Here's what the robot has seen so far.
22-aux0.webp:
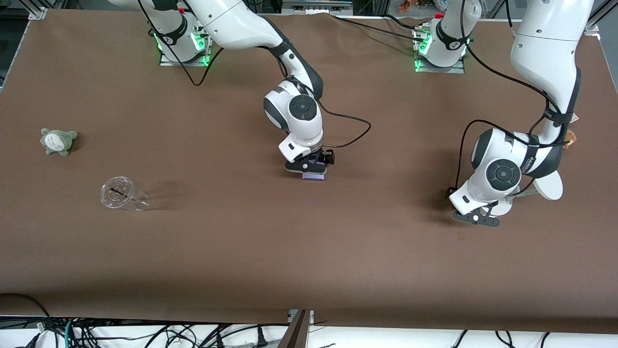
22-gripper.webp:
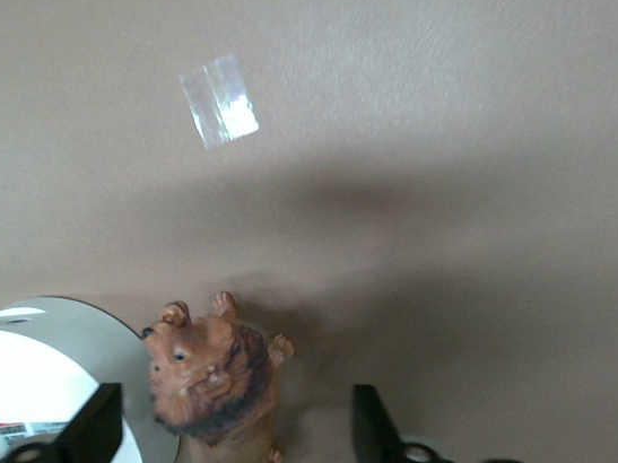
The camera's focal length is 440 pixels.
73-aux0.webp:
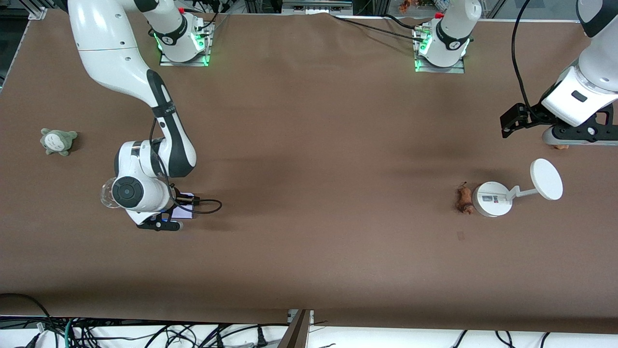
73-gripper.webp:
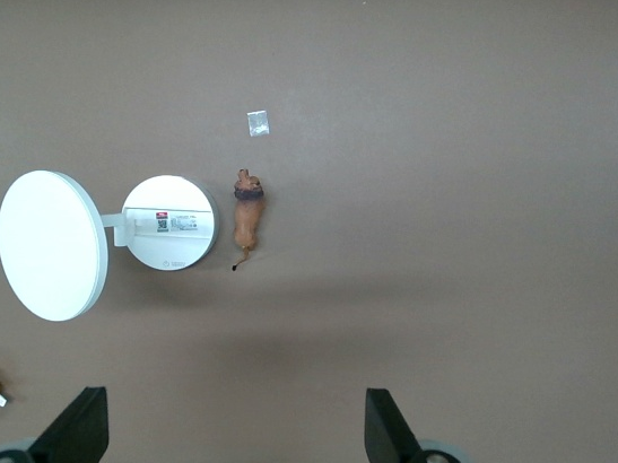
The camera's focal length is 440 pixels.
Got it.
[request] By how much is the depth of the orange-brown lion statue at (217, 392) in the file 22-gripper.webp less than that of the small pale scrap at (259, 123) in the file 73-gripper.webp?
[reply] 43.5 centimeters
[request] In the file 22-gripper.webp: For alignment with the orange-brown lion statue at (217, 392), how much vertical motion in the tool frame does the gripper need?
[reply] Up by 2.3 centimeters
